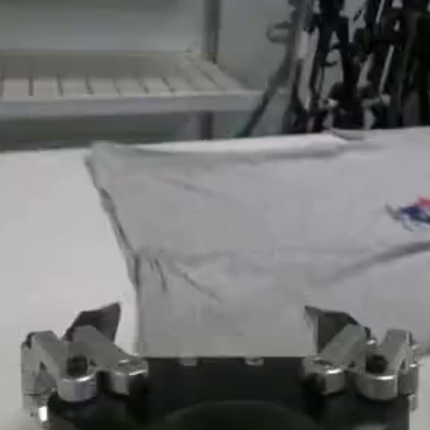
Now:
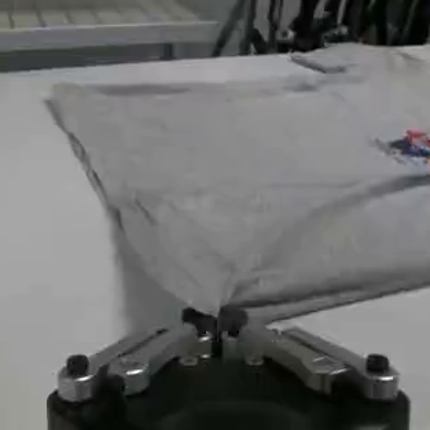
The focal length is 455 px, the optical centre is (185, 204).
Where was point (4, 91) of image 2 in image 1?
[55, 171]
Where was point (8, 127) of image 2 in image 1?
[58, 213]
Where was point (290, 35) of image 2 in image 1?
[331, 103]
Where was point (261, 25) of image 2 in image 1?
[303, 94]
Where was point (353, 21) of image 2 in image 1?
[395, 90]
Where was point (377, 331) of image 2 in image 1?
out of view
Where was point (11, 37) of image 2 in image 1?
[59, 104]
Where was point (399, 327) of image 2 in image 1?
out of view
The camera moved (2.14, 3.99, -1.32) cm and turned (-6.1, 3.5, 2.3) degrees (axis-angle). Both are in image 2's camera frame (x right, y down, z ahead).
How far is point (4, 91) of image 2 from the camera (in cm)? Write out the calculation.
Match in image 1: (55, 171)
Lens distortion: small
With the camera's turn undone = (55, 171) rotated by (6.1, -3.5, -2.3) degrees = (20, 127)
Parallax in y = 127 − 91 = 36 px
Pixels from centre = 127 − 204 = -77 px
Depth = (focal length × move down − pixels from centre × move ahead) / parallax = (455 × 3.99 − (-77) × (-1.32)) / 36 = (1815.45 − 101.64) / 36 = 1713.81 / 36 = 47.6 cm
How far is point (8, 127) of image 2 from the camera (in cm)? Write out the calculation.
Match in image 1: (58, 213)
Lens distortion: small
With the camera's turn undone = (58, 213) rotated by (6.1, -3.5, -2.3) degrees = (27, 170)
Parallax in y = 170 − 127 = 43 px
Pixels from centre = 170 − 204 = -34 px
Depth = (focal length × move down − pixels from centre × move ahead) / parallax = (455 × 3.99 − (-34) × (-1.32)) / 43 = (1815.45 − 44.88) / 43 = 1770.57 / 43 = 41.2 cm
